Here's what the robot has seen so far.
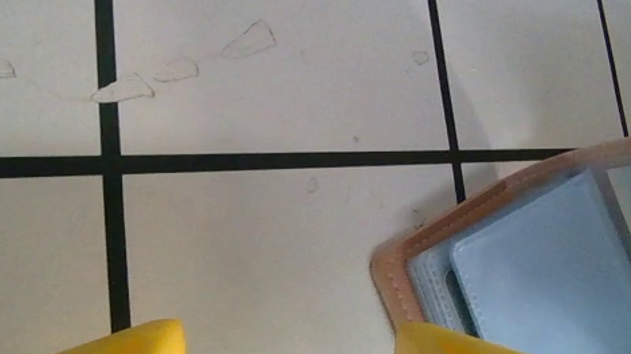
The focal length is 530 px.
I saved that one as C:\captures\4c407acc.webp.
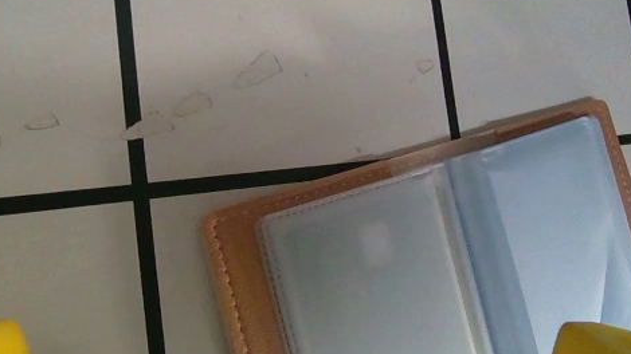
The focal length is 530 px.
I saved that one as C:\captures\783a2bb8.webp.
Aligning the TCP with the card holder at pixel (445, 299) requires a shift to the right.
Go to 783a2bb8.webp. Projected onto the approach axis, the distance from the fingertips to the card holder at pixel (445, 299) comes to 0.050 m.
